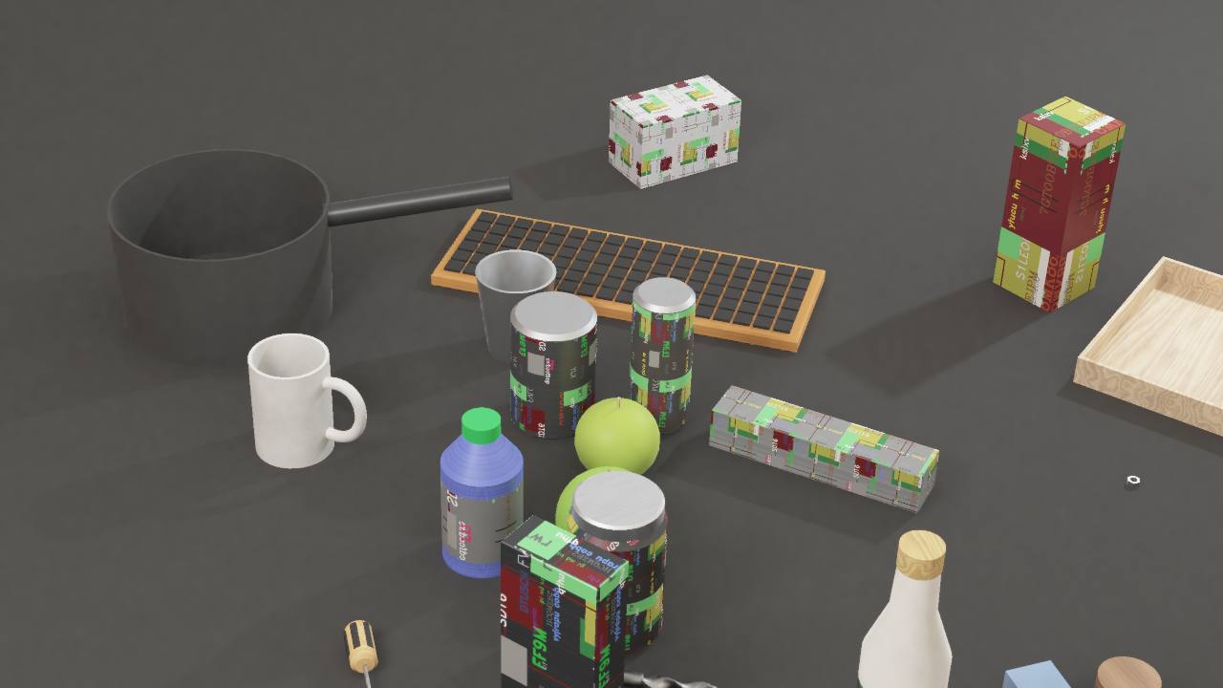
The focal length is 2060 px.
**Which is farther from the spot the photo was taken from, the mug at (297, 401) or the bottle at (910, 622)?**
mug

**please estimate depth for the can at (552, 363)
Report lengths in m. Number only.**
1.73

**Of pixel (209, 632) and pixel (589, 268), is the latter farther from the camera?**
yep

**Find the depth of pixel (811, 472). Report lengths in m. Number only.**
1.74

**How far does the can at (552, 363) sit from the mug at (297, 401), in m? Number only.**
0.21

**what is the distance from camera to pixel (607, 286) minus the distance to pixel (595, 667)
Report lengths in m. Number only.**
0.56

